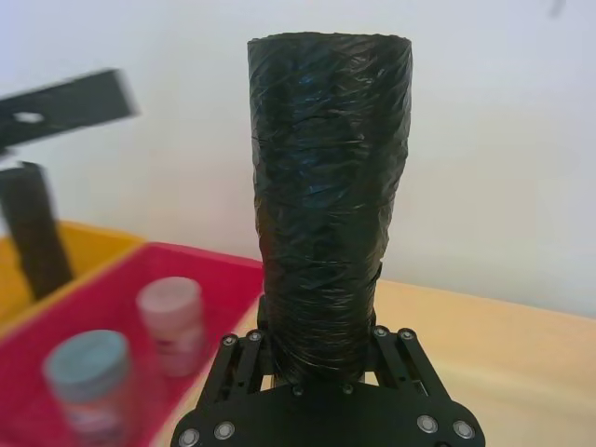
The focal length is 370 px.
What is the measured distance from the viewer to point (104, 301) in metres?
0.362

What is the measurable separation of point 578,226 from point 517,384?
0.528 ft

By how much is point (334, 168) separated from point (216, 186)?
0.395 meters

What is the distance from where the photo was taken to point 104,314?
362 millimetres

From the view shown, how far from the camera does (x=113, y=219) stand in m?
0.557

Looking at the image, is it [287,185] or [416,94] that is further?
[416,94]

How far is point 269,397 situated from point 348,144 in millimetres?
78

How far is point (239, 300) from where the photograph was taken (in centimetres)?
41.0

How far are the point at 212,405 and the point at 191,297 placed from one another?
22.7 cm

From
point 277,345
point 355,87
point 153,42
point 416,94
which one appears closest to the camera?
point 355,87

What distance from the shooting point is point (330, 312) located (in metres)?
0.119

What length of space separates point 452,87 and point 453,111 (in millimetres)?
22

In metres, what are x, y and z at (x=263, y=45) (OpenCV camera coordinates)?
(-0.009, -0.043, 0.088)

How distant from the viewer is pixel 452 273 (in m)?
0.418

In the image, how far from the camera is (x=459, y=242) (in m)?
0.393

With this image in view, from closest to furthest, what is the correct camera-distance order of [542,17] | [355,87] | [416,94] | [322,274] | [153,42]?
1. [355,87]
2. [322,274]
3. [542,17]
4. [416,94]
5. [153,42]

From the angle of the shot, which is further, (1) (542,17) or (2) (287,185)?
(1) (542,17)

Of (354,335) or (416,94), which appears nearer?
(354,335)

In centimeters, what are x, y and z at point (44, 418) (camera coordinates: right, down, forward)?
(-21.1, 16.1, 29.9)

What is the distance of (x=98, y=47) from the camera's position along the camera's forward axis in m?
0.444

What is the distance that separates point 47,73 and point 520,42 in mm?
560

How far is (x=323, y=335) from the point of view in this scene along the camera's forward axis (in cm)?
12.4

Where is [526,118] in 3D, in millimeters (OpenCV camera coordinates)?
(198, -92, 317)
